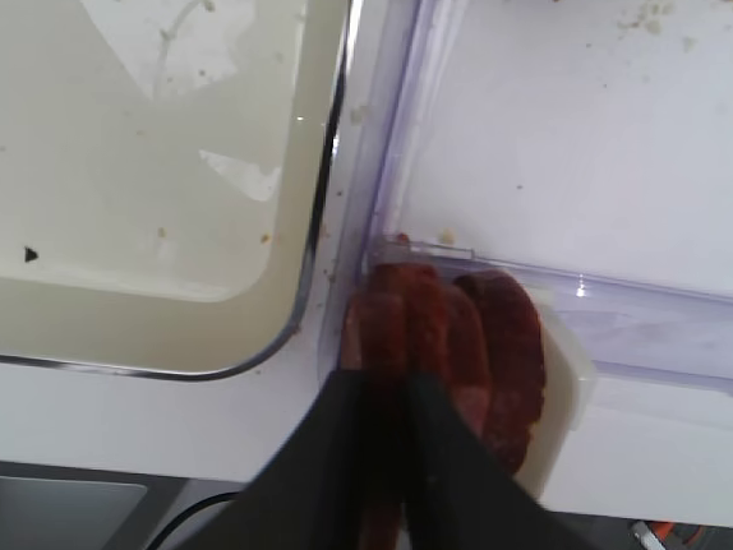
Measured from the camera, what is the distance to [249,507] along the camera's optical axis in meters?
0.076

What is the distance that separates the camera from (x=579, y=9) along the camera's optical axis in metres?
0.159

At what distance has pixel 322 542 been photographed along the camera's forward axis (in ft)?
0.229

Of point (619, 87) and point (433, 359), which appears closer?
point (433, 359)

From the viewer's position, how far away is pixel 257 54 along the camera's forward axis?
15.6 cm

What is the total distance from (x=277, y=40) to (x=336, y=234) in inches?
2.21

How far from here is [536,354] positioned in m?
0.142

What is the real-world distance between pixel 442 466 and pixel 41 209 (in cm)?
13.7

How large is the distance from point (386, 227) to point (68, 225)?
0.287 feet

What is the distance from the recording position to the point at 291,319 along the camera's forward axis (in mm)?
166

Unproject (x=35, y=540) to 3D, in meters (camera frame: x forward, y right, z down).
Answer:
(0.423, -0.215, 0.172)

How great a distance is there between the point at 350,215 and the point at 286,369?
5.7cm

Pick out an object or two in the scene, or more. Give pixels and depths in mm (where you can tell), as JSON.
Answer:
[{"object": "meat patties", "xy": [414, 343], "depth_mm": 126}, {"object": "clear rack", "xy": [637, 332]}, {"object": "tray", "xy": [307, 273], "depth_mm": 161}]

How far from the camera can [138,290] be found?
0.184 metres

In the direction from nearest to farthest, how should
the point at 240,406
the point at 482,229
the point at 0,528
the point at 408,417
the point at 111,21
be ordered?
1. the point at 408,417
2. the point at 111,21
3. the point at 482,229
4. the point at 240,406
5. the point at 0,528

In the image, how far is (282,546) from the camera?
0.220 ft

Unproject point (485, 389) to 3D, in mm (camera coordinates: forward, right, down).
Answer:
(129, 25, 24)

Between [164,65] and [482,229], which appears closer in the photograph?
[164,65]
